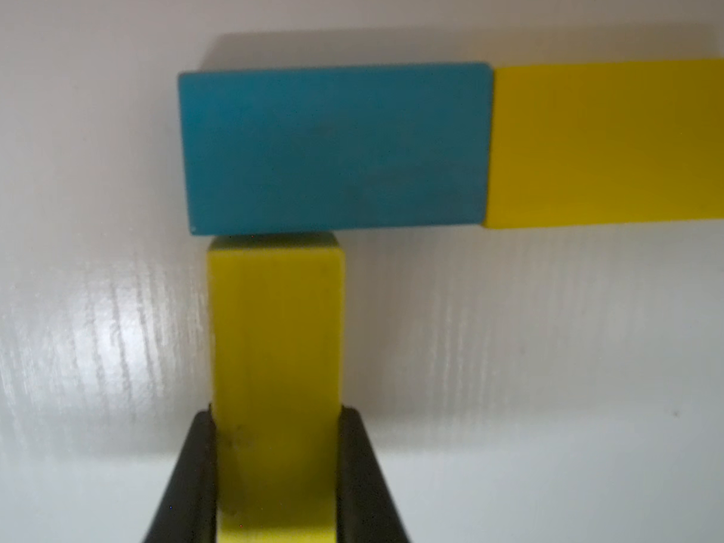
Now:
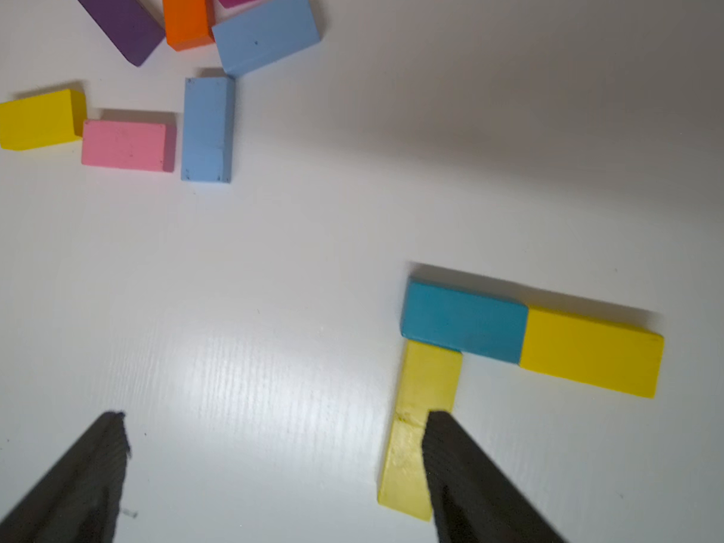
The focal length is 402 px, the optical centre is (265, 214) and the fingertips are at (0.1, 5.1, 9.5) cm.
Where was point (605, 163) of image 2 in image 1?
out of view
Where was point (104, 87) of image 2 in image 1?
out of view
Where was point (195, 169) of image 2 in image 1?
out of view
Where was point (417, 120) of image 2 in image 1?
out of view
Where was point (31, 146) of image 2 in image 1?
out of view
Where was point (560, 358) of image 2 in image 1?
[577, 179]
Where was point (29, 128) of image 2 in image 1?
out of view
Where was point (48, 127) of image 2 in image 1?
out of view
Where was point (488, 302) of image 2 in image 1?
[392, 84]
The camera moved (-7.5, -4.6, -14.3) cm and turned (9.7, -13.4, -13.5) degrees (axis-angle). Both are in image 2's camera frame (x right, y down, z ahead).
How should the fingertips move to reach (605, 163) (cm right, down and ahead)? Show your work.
Same point in image 1: out of view, so can't triangulate
Depth ~ 21.2 cm
Right of the camera ~ 18.0 cm
Down from the camera ~ -2.5 cm
Offset = (right, down, depth) - fingertips = (18.0, -2.5, 21.2) - (0.1, 5.1, 9.5) = (17.9, -7.6, 11.7) cm
Between the fingers? no
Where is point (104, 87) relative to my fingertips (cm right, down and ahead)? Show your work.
Same point in image 1: out of view, so can't triangulate
Depth ~ 27.4 cm
Right of the camera ~ -11.0 cm
Down from the camera ~ -8.1 cm
Offset = (right, down, depth) - fingertips = (-11.0, -8.1, 27.4) - (0.1, 5.1, 9.5) = (-11.1, -13.2, 17.9) cm
Between the fingers? no
